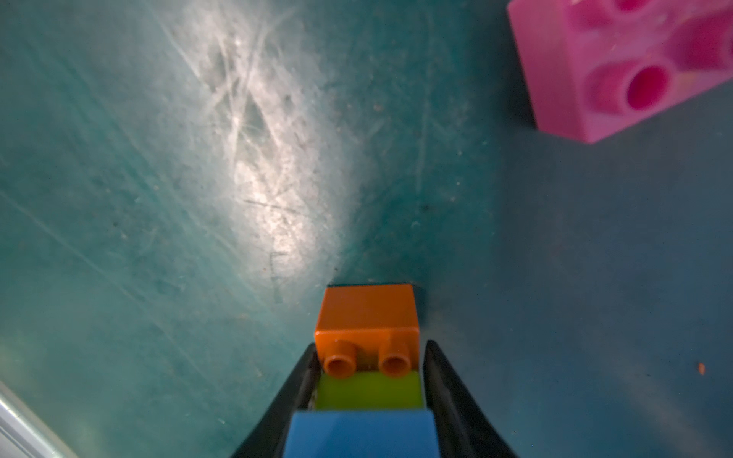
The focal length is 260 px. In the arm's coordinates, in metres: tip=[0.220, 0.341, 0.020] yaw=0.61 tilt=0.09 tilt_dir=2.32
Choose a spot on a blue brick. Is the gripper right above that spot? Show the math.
Blue brick: pixel (361, 434)
Going straight down, the gripper lands at: (377, 346)
Gap right in the image ≈ -0.005 m
Gap up in the image ≈ 0.019 m (as if seen from straight overhead; perspective puts the point's pixel below the landing spot)
Image right, in the arm's axes = (cos(yaw), sin(yaw)) = (cos(0.61), sin(0.61)) = (0.820, 0.573)
Image up, in the arm's axes = (-sin(yaw), cos(yaw)) = (-0.573, 0.820)
Move = gap right * image right + gap up * image up = -0.005 * (0.820, 0.573) + 0.019 * (-0.573, 0.820) = (-0.015, 0.013) m
Goal = tip + move = (0.220, 0.341) + (-0.015, 0.013) = (0.205, 0.354) m
Distance to move = sqrt((-0.015)^2 + 0.013^2) = 0.01985 m
Lined up (within 0.02 m)? 0.01985 < 0.02, so yes
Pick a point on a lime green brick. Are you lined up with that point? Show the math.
Lime green brick: pixel (369, 394)
Going straight down, the gripper lands at: (377, 346)
Gap right in the image ≈ -0.003 m
Gap up in the image ≈ 0.011 m (as if seen from straight overhead; perspective puts the point's pixel below the landing spot)
Image right, in the arm's axes = (cos(yaw), sin(yaw)) = (cos(0.61), sin(0.61)) = (0.820, 0.573)
Image up, in the arm's axes = (-sin(yaw), cos(yaw)) = (-0.573, 0.820)
Move = gap right * image right + gap up * image up = -0.003 * (0.820, 0.573) + 0.011 * (-0.573, 0.820) = (-0.009, 0.007) m
Goal = tip + move = (0.220, 0.341) + (-0.009, 0.007) = (0.211, 0.348) m
Distance to move = sqrt((-0.009)^2 + 0.007^2) = 0.011 m
Lined up (within 0.02 m)? 0.011 < 0.02, so yes
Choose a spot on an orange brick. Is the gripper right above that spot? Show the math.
Orange brick: pixel (367, 313)
Going straight down, the gripper lands at: (377, 346)
Gap right in the image ≈ -0.004 m
Gap up in the image ≈ 0.027 m
Image right, in the arm's axes = (cos(yaw), sin(yaw)) = (cos(0.61), sin(0.61)) = (0.820, 0.573)
Image up, in the arm's axes = (-sin(yaw), cos(yaw)) = (-0.573, 0.820)
Move = gap right * image right + gap up * image up = -0.004 * (0.820, 0.573) + 0.027 * (-0.573, 0.820) = (-0.019, 0.020) m
Goal = tip + move = (0.220, 0.341) + (-0.019, 0.020) = (0.201, 0.361) m
Distance to move = sqrt((-0.019)^2 + 0.020^2) = 0.028 m
Lined up (within 0.02 m)? 0.028 >= 0.02, so no
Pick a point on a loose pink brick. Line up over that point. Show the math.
Loose pink brick: pixel (619, 71)
Going straight down, the gripper lands at: (377, 346)
Gap right in the image ≈ 0.044 m
Gap up in the image ≈ 0.090 m
Image right, in the arm's axes = (cos(yaw), sin(yaw)) = (cos(0.61), sin(0.61)) = (0.820, 0.573)
Image up, in the arm's axes = (-sin(yaw), cos(yaw)) = (-0.573, 0.820)
Move = gap right * image right + gap up * image up = 0.044 * (0.820, 0.573) + 0.090 * (-0.573, 0.820) = (-0.015, 0.099) m
Goal = tip + move = (0.220, 0.341) + (-0.015, 0.099) = (0.205, 0.440) m
Distance to move = sqrt((-0.015)^2 + 0.099^2) = 0.100 m
Lined up already (within 0.02 m)? 0.100 >= 0.02, so no
